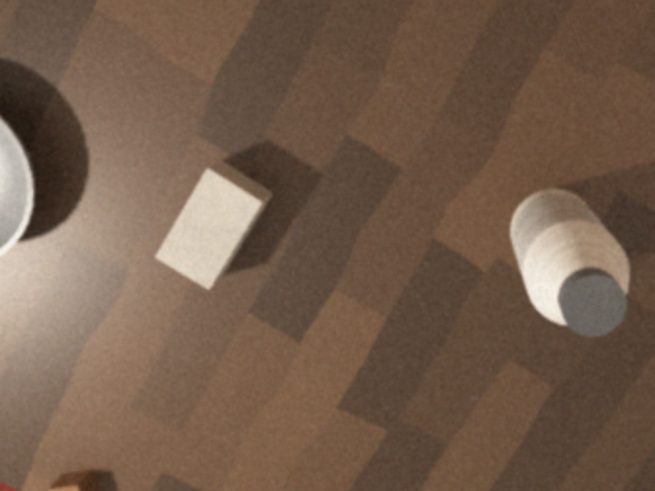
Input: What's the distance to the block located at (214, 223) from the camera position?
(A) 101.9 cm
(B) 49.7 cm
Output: (B) 49.7 cm
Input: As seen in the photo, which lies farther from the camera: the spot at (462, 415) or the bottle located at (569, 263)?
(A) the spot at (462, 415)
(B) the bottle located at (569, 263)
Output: (A) the spot at (462, 415)
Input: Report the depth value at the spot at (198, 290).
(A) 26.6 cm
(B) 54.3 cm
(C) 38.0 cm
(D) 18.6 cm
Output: (B) 54.3 cm
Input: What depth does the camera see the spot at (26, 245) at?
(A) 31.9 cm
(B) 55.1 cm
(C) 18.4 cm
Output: (B) 55.1 cm
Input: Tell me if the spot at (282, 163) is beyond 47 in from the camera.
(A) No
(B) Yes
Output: (A) No
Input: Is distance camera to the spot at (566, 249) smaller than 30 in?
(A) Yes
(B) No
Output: (A) Yes
